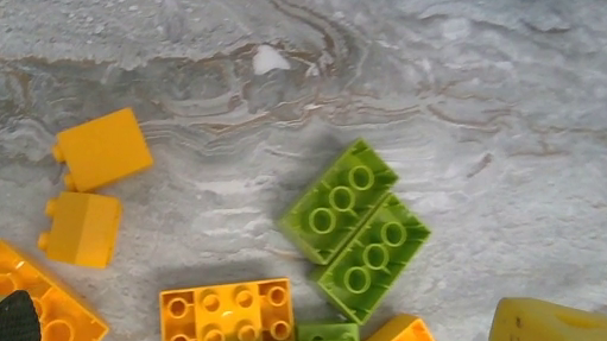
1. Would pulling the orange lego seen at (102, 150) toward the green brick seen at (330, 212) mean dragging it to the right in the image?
yes
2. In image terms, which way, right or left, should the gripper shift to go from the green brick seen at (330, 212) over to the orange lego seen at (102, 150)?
left
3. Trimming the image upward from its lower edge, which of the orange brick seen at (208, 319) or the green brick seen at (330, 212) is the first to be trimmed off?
the orange brick
